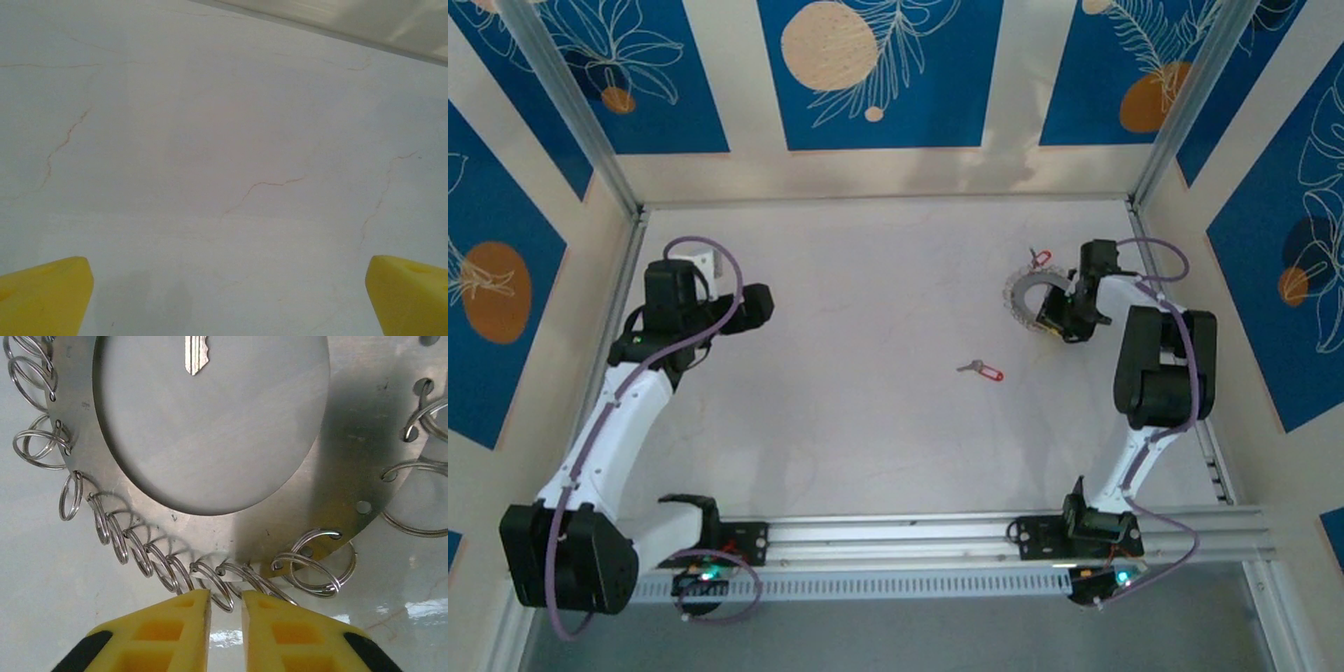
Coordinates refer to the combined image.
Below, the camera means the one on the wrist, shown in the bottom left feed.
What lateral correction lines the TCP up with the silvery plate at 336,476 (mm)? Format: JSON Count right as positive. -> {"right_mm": 33}
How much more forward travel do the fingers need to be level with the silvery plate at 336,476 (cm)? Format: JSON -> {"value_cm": 1}
